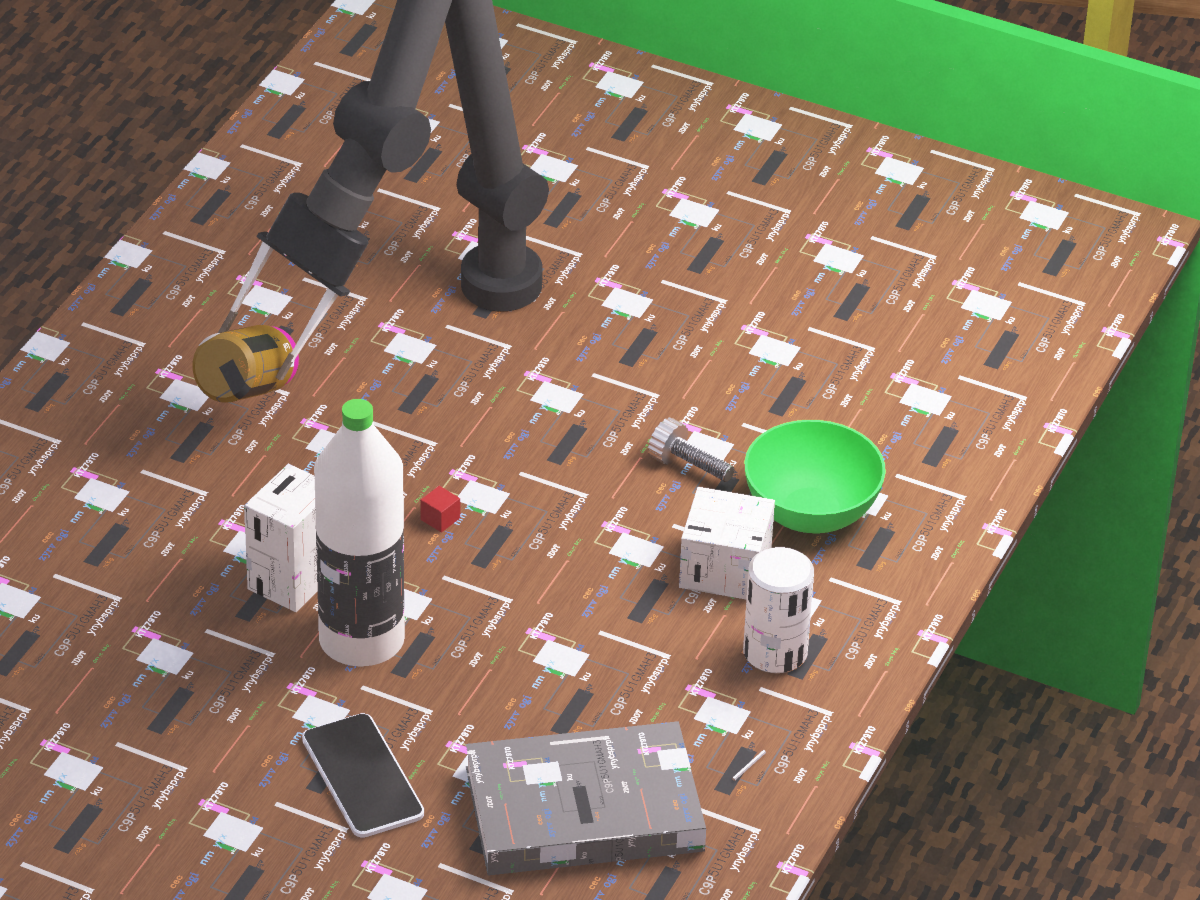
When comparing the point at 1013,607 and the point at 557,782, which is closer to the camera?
the point at 557,782

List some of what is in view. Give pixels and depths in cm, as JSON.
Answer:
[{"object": "phone", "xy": [363, 775], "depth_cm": 418.3}, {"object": "jar", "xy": [243, 362], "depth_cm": 443.1}]

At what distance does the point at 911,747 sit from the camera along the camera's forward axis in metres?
5.364

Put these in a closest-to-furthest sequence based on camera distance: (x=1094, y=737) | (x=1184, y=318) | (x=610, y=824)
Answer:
(x=610, y=824)
(x=1184, y=318)
(x=1094, y=737)

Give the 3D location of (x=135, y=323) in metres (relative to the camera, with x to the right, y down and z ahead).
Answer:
(-0.516, -0.141, 4.699)

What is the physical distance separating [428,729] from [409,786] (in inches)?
3.49

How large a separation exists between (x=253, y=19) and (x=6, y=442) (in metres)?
2.045

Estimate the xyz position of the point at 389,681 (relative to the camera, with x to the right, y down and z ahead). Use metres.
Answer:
(-0.214, 0.235, 4.293)

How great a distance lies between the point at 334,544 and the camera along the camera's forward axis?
165.47 inches

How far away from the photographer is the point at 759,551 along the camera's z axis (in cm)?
434.4

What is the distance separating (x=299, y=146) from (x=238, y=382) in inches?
22.92

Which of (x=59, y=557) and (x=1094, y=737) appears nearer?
(x=59, y=557)

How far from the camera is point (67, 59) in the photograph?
251.80 inches

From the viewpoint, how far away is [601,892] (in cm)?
408.7

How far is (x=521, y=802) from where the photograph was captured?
13.542ft

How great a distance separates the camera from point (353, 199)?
4.407m

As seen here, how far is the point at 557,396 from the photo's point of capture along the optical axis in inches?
182.07

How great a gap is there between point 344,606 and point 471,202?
606 mm
